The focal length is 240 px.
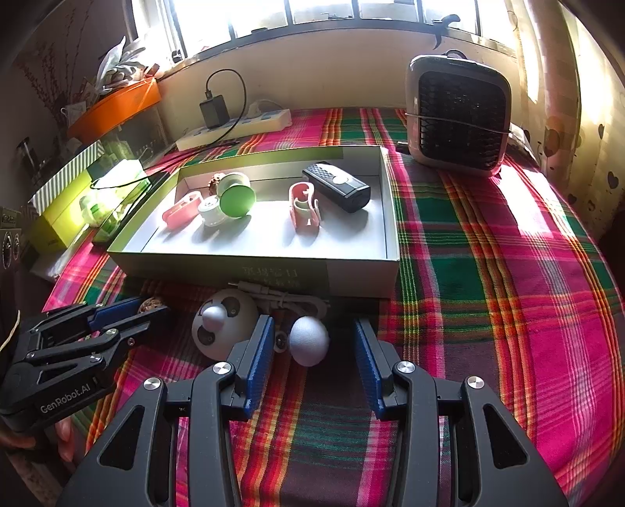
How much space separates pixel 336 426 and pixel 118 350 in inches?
4.76

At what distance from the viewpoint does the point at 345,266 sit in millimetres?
123

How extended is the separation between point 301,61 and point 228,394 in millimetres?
570

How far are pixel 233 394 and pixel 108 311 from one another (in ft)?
0.426

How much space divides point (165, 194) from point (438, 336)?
297 mm

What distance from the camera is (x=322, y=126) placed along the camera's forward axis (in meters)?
0.371

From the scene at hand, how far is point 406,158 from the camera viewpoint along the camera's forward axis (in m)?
0.251

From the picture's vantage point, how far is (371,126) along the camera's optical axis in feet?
1.153

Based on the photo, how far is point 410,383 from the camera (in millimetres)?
68

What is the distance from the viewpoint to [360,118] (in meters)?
0.384

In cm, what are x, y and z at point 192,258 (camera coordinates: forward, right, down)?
(14.1, -7.6, -0.2)

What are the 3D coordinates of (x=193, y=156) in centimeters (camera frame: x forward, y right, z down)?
(38.6, -22.2, -19.9)

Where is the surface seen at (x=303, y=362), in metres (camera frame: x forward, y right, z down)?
(0.111, -0.003, 0.050)

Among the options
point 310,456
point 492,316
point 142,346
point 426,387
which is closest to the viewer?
point 426,387

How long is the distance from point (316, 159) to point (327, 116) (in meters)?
0.266

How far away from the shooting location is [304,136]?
34.6cm

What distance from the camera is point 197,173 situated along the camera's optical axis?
0.847 ft

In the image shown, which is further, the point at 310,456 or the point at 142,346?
the point at 142,346

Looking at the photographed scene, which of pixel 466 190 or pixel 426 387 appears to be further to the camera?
pixel 466 190

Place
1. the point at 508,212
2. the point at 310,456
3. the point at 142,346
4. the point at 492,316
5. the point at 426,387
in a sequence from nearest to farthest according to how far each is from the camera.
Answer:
the point at 426,387 → the point at 310,456 → the point at 492,316 → the point at 142,346 → the point at 508,212

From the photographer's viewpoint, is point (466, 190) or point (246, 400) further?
point (466, 190)

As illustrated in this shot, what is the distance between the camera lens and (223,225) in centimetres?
21.3

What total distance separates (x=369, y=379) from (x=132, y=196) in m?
0.442
